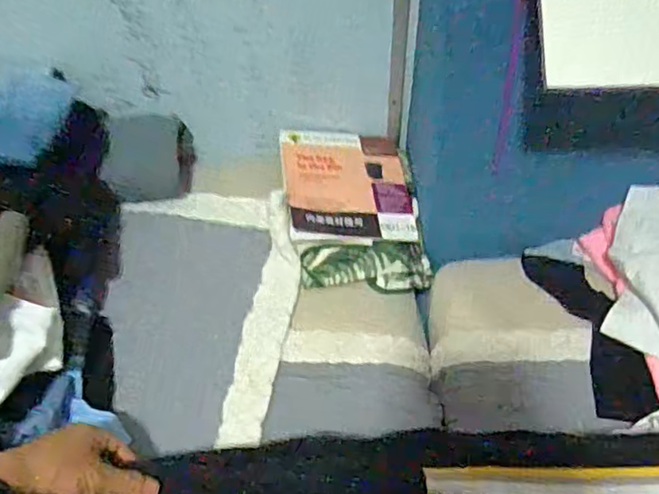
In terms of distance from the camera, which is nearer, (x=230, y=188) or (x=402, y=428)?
(x=402, y=428)

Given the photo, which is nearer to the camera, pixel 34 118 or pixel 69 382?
pixel 69 382

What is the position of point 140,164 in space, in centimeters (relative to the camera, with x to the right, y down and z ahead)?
(-25.3, -11.1, 82.8)

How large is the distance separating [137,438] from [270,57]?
0.50 m

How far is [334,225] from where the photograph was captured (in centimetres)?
77.7

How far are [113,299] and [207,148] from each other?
255 mm

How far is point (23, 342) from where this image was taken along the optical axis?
1.804 ft

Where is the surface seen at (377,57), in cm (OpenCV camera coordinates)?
(6.3, -25.0, 81.2)

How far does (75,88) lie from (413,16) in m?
0.43

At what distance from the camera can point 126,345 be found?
2.250ft

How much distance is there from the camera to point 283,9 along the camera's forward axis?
2.557 ft

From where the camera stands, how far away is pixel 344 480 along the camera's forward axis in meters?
0.62

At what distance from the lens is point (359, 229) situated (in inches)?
30.68

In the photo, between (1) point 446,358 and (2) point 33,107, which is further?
(2) point 33,107

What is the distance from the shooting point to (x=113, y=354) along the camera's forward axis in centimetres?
68.4

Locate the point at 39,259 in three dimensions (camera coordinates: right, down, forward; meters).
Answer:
(-0.295, 0.013, 0.630)

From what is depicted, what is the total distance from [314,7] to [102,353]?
1.611ft

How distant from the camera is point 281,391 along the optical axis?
653 millimetres

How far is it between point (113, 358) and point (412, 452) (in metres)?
0.34

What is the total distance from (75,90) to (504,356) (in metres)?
0.60

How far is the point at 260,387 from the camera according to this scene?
0.65 meters

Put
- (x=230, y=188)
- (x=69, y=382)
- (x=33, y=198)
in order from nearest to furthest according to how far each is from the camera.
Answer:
1. (x=69, y=382)
2. (x=33, y=198)
3. (x=230, y=188)

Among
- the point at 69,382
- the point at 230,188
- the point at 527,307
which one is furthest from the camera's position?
the point at 230,188
